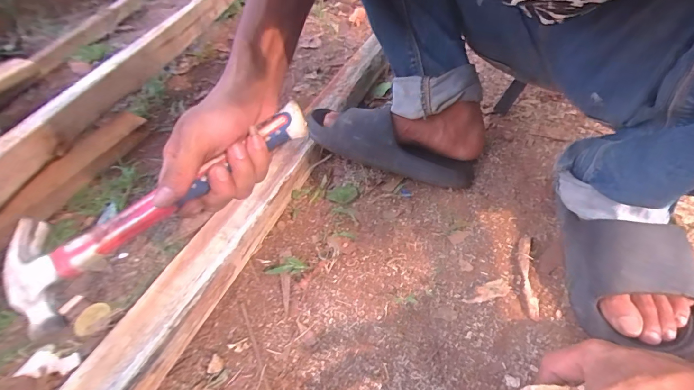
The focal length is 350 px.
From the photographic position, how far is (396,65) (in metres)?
0.467

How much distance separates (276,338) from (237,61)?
10.85 inches

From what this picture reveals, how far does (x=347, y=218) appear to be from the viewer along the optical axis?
48.1cm

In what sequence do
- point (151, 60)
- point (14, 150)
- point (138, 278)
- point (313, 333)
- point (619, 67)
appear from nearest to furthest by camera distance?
point (619, 67)
point (313, 333)
point (138, 278)
point (14, 150)
point (151, 60)

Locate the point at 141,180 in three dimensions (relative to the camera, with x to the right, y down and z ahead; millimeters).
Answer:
(-318, -22, 563)

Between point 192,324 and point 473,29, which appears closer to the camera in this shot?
point 192,324

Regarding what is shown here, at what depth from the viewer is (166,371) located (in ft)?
1.168

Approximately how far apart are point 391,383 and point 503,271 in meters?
0.181

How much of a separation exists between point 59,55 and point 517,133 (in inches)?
42.94

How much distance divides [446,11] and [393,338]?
14.97 inches

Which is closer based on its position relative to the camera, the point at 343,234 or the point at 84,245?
the point at 84,245

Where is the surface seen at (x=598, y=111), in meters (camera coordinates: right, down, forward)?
(0.268, -0.089, 0.371)

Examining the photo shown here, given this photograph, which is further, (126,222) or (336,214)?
(336,214)

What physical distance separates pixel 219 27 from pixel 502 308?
95.1 cm

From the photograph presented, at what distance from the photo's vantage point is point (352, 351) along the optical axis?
359 millimetres

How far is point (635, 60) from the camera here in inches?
10.71

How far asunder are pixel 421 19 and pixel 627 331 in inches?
15.60

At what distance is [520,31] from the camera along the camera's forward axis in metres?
0.413

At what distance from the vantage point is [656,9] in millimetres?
240

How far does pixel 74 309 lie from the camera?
42.3 centimetres

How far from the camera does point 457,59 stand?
0.448 metres

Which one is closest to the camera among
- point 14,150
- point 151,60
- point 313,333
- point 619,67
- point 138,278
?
point 619,67

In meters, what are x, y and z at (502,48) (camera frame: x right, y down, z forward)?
(0.203, -0.191, 0.460)
